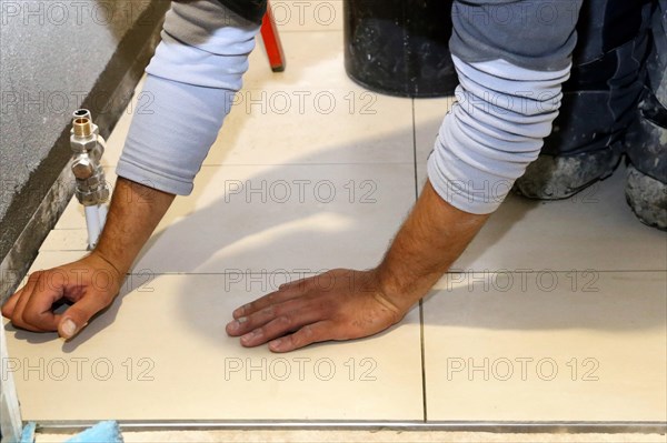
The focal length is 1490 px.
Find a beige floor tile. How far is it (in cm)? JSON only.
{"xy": [209, 364], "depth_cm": 174.9}
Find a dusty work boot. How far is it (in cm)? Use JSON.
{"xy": [647, 198], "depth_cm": 194.7}
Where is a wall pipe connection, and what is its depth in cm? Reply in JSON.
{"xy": [89, 172], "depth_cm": 181.9}
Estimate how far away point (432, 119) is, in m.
2.232
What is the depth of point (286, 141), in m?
2.199
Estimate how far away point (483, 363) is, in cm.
174.3
